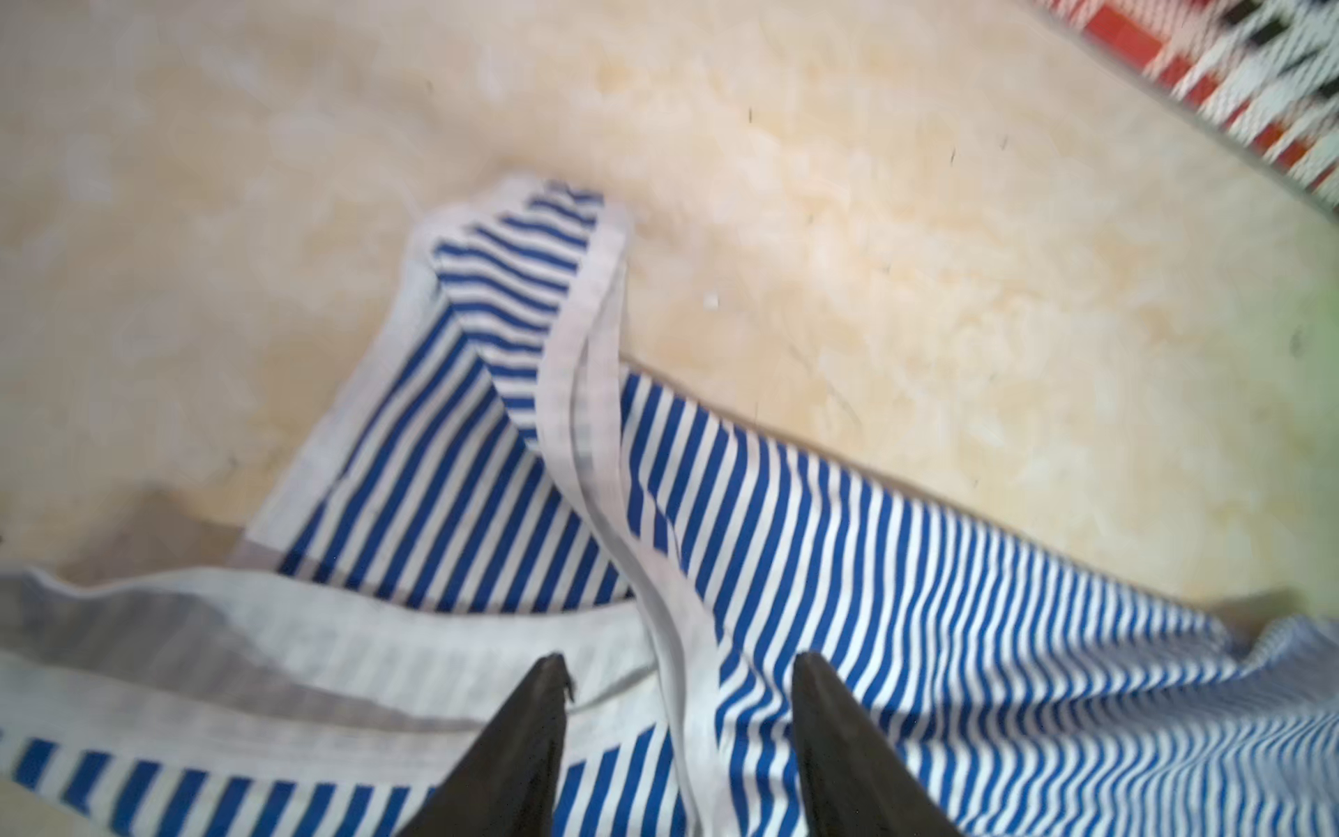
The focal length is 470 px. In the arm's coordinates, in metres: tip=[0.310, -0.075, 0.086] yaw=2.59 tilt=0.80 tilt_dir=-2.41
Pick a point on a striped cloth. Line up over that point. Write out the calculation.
Striped cloth: pixel (537, 507)
Going straight down, the gripper lands at: (609, 633)
Error right in the picture ≈ -0.027 m
Error up in the picture ≈ 0.041 m
Picture right, in the arm's axes = (cos(yaw), sin(yaw)) = (cos(2.59), sin(2.59)) = (-0.852, 0.524)
Picture up, in the arm's axes = (-sin(yaw), cos(yaw)) = (-0.524, -0.852)
Move = error right * picture right + error up * picture up = -0.027 * (-0.852, 0.524) + 0.041 * (-0.524, -0.852) = (0.002, -0.049) m
Goal = tip + move = (0.310, -0.075) + (0.002, -0.049) = (0.312, -0.124) m
Length of the move = sqrt(0.002^2 + (-0.049)^2) = 0.049 m
Lined up before moving (within 0.02 m)? 0.049 >= 0.02, so no
